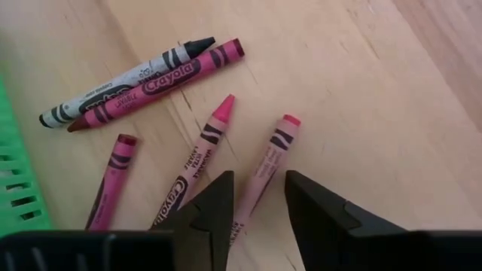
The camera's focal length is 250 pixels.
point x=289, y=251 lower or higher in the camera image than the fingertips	lower
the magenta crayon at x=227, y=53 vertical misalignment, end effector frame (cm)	up: 5.2
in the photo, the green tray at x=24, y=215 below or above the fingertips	below
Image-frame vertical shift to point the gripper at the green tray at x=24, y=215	down
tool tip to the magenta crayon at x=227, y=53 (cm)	5.6
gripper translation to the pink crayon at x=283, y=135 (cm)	right: 0.8 / up: 2.1 / back: 0.2
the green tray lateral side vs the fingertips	left
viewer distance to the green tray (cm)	10.7
